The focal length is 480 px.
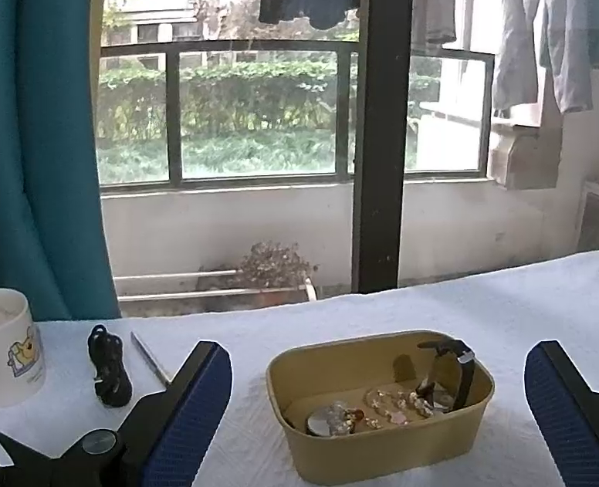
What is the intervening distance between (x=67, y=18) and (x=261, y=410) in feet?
1.293

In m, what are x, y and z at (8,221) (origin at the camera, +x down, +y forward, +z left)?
(-0.019, 0.432, 0.309)

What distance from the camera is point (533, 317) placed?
0.503 metres

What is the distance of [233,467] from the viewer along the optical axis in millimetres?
329

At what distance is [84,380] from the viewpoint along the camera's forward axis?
42.1 cm

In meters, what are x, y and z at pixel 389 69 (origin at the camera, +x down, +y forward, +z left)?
(-0.235, 0.605, -0.117)

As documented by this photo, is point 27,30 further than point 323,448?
Yes

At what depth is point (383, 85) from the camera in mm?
612

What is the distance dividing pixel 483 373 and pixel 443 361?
0.057 m

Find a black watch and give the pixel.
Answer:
(458, 370)

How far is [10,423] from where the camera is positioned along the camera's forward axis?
0.346 metres

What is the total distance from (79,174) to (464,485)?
1.469ft

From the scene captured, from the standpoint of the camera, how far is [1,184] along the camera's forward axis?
1.357 ft

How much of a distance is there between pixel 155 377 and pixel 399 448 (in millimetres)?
245

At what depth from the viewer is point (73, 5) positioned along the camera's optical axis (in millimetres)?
369

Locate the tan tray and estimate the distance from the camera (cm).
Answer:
[384, 459], 30.4 cm

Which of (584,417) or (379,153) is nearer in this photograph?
(584,417)

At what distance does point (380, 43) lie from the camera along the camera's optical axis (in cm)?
58.8

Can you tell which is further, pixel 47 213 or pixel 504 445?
pixel 47 213
